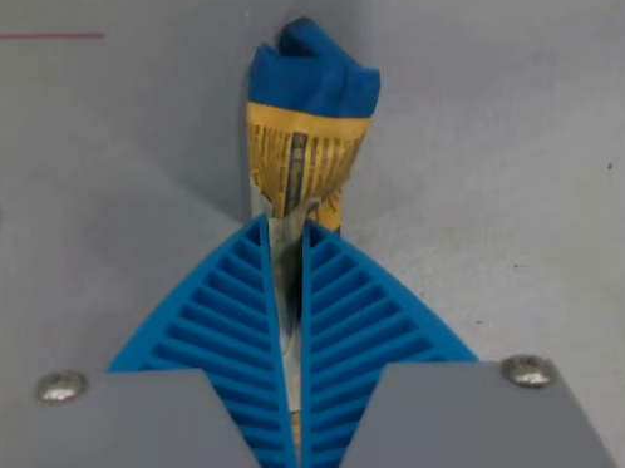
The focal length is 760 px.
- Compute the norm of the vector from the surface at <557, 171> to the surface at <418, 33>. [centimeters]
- It comes to 5.7 cm.
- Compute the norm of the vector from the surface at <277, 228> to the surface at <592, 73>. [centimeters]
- It comes to 9.7 cm.
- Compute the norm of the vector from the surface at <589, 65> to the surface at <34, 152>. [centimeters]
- It comes to 15.1 cm.
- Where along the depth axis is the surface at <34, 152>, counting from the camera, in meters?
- Around 0.206 m.
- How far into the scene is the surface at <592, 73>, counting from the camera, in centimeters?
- 20.5 cm, roughly.
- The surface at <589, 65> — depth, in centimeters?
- It's about 20.5 cm away.
